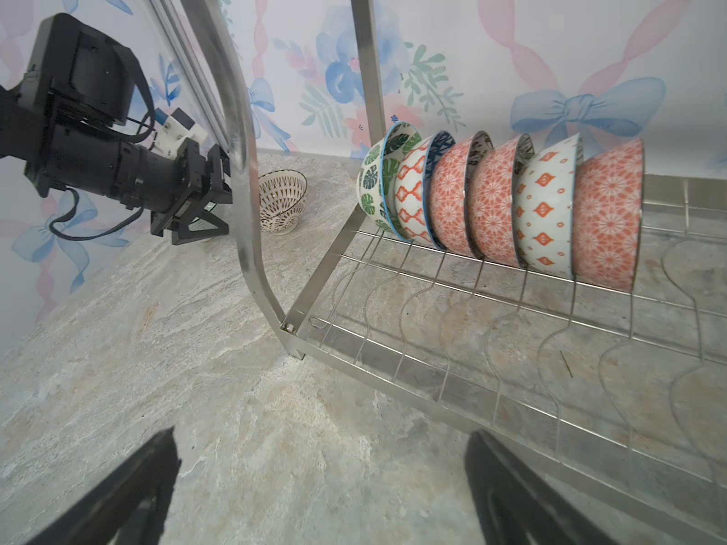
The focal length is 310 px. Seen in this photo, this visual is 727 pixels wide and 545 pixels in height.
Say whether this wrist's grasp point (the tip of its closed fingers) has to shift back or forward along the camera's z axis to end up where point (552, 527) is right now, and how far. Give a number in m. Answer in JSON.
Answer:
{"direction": "back", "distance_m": 0.021}

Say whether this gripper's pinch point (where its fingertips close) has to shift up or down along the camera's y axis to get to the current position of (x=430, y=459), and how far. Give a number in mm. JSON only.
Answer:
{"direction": "down", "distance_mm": 96}

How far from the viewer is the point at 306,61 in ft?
1.70

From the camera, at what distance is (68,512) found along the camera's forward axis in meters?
0.06

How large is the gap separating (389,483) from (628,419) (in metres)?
0.19

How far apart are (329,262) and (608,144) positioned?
0.38 m

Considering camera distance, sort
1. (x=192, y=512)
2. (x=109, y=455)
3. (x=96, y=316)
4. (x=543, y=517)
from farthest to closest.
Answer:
1. (x=96, y=316)
2. (x=109, y=455)
3. (x=192, y=512)
4. (x=543, y=517)

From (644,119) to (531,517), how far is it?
480 mm

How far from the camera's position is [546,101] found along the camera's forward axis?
1.397ft

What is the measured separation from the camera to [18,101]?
0.688 ft

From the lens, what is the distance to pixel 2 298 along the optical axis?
16.98 inches

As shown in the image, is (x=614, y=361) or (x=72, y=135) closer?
(x=72, y=135)

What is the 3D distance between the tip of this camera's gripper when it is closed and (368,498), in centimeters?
20.1

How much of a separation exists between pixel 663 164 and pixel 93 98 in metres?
0.62

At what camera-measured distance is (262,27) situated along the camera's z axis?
50.8cm

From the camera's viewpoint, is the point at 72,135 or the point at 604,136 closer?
the point at 72,135

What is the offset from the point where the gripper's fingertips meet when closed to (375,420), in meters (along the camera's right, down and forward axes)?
(0.023, 0.079, 0.195)

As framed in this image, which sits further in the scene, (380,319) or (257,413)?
(380,319)

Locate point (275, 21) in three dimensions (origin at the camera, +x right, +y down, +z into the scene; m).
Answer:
(-0.150, -0.391, 0.491)

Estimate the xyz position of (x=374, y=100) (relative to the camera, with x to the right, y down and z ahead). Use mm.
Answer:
(10, -193, 370)

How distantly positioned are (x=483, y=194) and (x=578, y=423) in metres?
0.19

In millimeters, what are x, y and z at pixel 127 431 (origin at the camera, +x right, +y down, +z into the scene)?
(-262, 166, 306)

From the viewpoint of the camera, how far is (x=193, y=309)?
1.320 feet

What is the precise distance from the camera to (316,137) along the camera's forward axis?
24.28 inches

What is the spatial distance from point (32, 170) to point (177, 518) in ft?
1.02

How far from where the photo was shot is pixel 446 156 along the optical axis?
1.021ft

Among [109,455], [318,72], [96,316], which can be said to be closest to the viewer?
[109,455]
